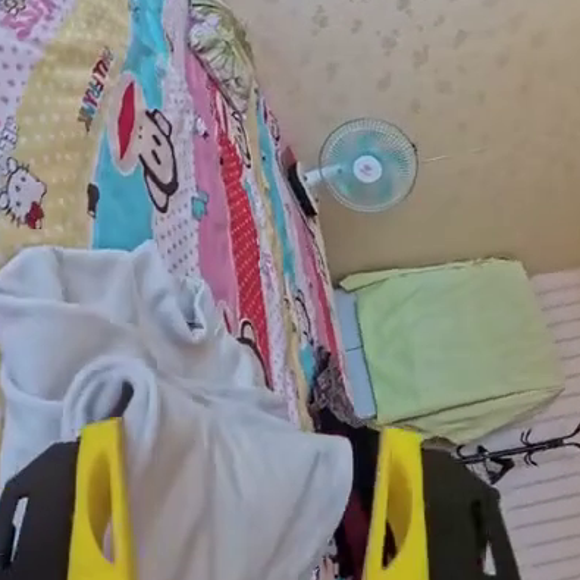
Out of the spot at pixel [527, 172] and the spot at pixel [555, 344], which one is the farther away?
The spot at pixel [555, 344] is the more distant one.
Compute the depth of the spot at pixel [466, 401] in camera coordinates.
About 1.98 m.
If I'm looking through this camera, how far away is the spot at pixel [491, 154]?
1.74 m or so.
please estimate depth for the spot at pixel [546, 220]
It's roughly 2.09 m from the lens.
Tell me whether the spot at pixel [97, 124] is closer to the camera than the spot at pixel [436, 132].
yes
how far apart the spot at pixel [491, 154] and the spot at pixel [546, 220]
Close to 0.65 m.
